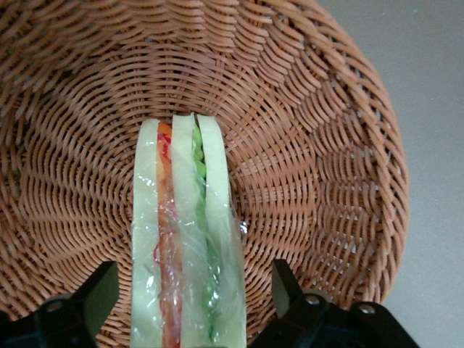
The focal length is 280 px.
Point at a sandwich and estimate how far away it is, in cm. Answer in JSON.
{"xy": [188, 246], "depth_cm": 12.9}
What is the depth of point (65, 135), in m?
0.19
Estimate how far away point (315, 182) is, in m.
0.20
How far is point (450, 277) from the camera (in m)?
0.22
